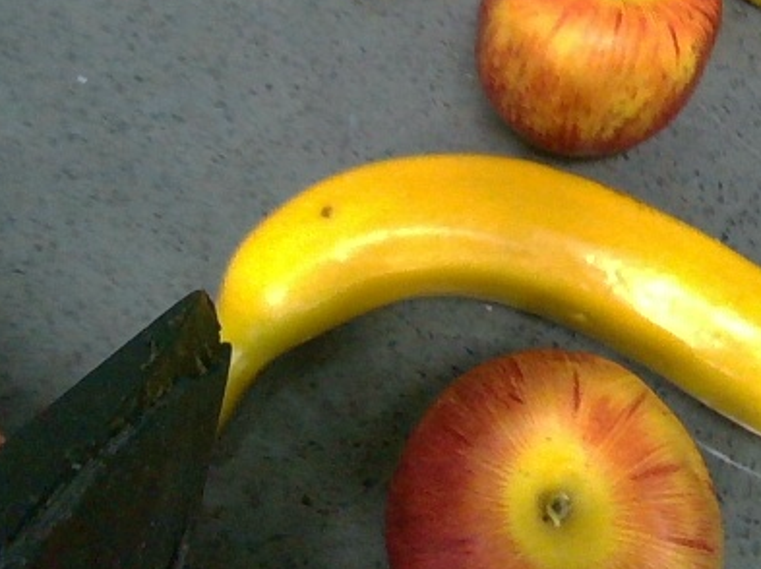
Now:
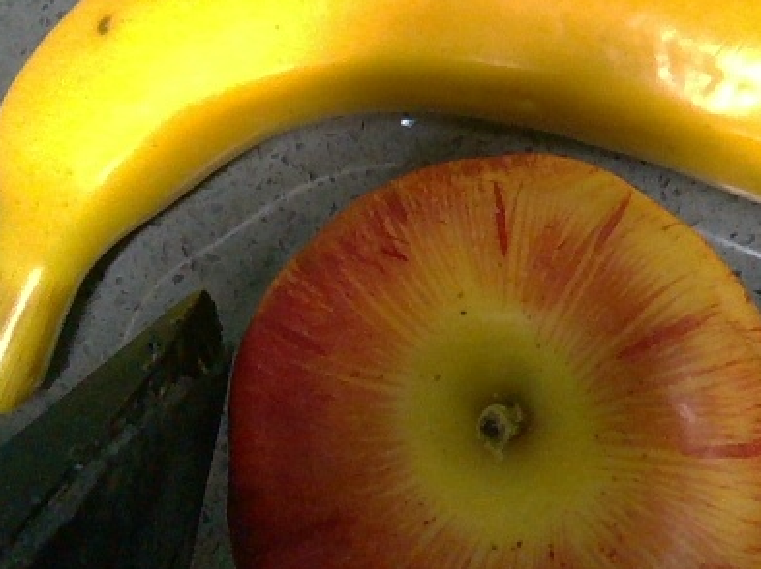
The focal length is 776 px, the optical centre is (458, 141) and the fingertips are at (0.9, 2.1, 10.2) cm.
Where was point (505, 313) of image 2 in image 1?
[571, 444]
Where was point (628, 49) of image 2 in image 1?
[651, 296]
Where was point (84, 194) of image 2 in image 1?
[283, 315]
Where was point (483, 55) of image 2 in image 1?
[559, 279]
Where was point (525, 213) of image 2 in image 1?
[590, 389]
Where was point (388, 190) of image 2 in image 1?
[507, 359]
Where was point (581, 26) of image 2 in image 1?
[625, 276]
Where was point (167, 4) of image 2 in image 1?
[368, 208]
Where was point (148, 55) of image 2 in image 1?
[350, 236]
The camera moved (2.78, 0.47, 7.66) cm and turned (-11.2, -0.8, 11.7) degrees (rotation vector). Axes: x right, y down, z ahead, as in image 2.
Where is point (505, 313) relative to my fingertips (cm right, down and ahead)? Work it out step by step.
In image 1: (571, 444)
Lens distortion: small
Without the rotation = (571, 444) rotated by (11.2, 0.8, -11.7) degrees = (617, 253)
Disparity in x = 617 - 505 = 112 px
Pixels from centre = 617 - 458 = 159 px
Depth = (focal length · move right - pixels from centre · move ahead) / disparity = (776 · 2.78 - 159 · 7.66) / 112 = (2157.28 - 1217.94) / 112 = 939.34 / 112 = 8.4 cm
Right of the camera = (x - centre x) · depth / focal length = (505 - 458) · 8.4 / 776 = 0.5 cm
Down from the camera = (y - centre y) · depth / focal length = (313 - 141) · 8.4 / 776 = 1.9 cm
Offset = (right, down, depth) - fingertips = (0.5, 1.9, 8.4) - (0.9, 2.1, 10.2) = (-0.4, -0.2, -1.8) cm
Would the fingertips close on that exact spot? maybe
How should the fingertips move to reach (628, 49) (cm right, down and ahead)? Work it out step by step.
In image 1: (651, 296)
Lens distortion: small
Without the rotation = (651, 296) rotated by (11.2, 0.8, -11.7) degrees = (671, 101)
Disparity in y = 101 - 49 = 52 px
Pixels from centre = 101 - 141 = -40 px
Depth = (focal length · move down - pixels from centre · move ahead) / disparity = (776 · 0.47 - (-40) · 7.66) / 52 = (364.72 - (-306.4)) / 52 = 671.12 / 52 = 12.9 cm
Right of the camera = (x - centre x) · depth / focal length = (628 - 458) · 12.9 / 776 = 2.8 cm
Down from the camera = (y - centre y) · depth / focal length = (49 - 141) · 12.9 / 776 = -1.5 cm
Offset = (right, down, depth) - fingertips = (2.8, -1.5, 12.9) - (0.9, 2.1, 10.2) = (1.9, -3.6, 2.7) cm
Would the fingertips close on that exact spot? no
